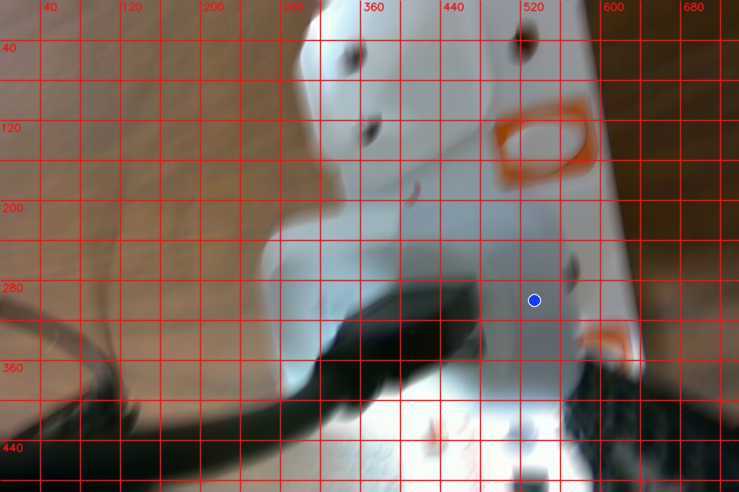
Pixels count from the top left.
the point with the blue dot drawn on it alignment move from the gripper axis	right: 38 millimetres and up: 28 millimetres
